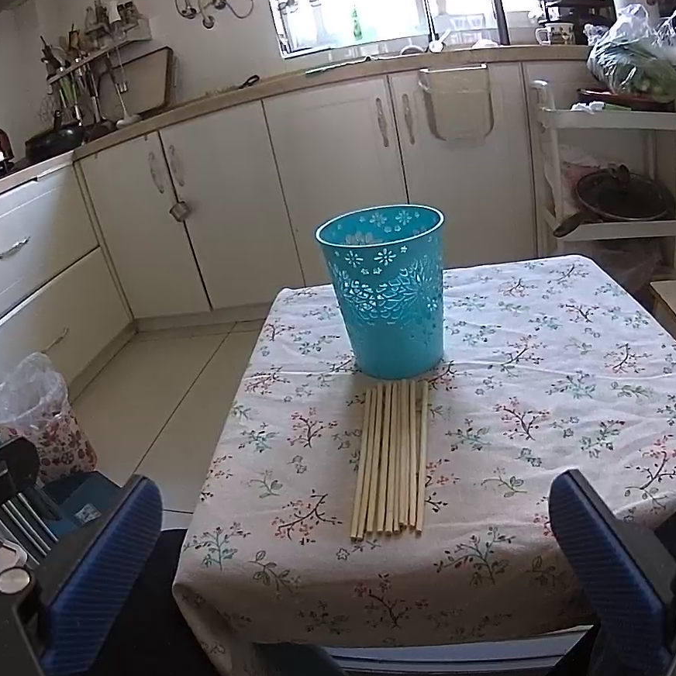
Query: If the two vertical halves of the frame changed places, would the part of the floral cloth at (556, 374) be found to the right of the centre line?
Result: no
Query: To find the floral cloth at (556, 374) in a copy of this photo flipped top-to-bottom, should you look on the right or left?
Result: right
